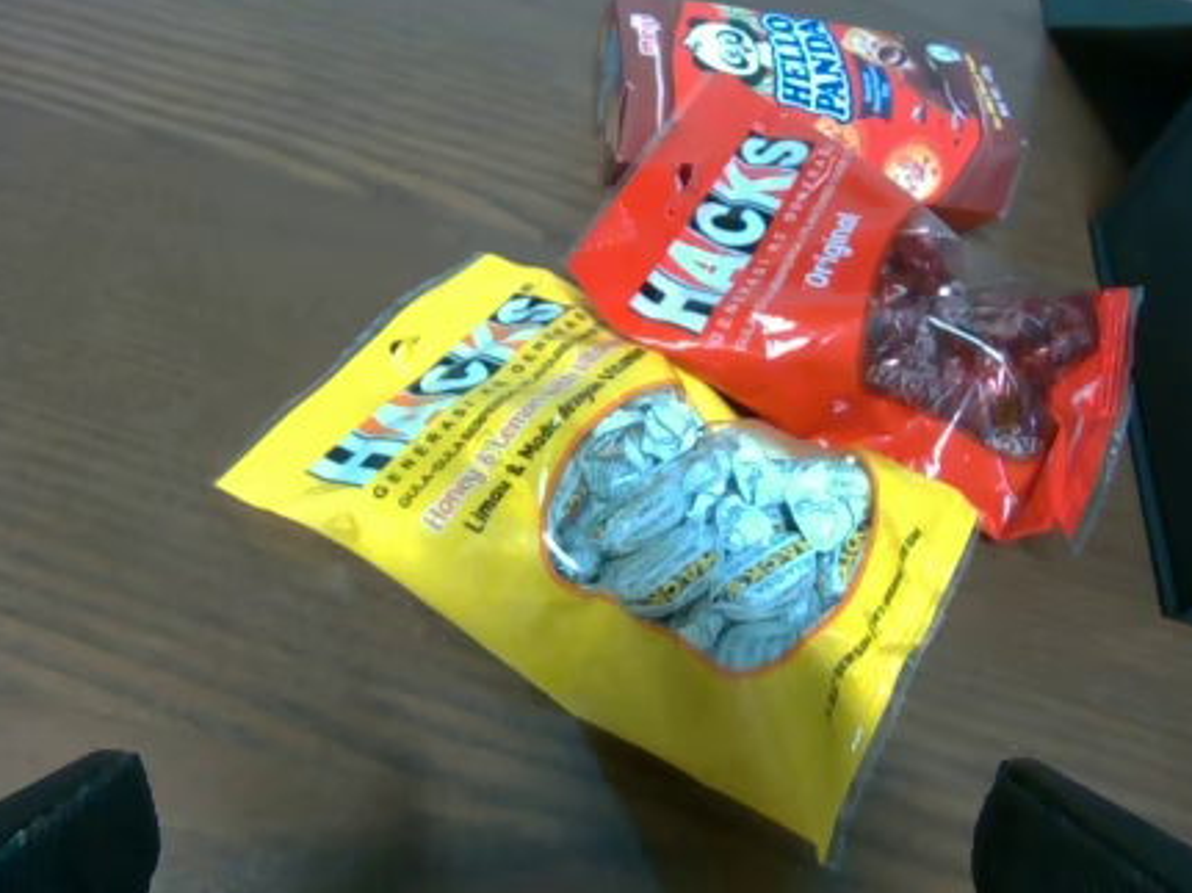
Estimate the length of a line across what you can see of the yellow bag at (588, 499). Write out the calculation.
Real size: about 16.0 cm
Edges: (347, 358), (903, 684)
Apparent size = sqrt((903 - 347)^2 + (684 - 358)^2) = 645 px
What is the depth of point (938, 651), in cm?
23.2
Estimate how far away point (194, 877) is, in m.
0.175
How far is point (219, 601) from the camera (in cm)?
20.8
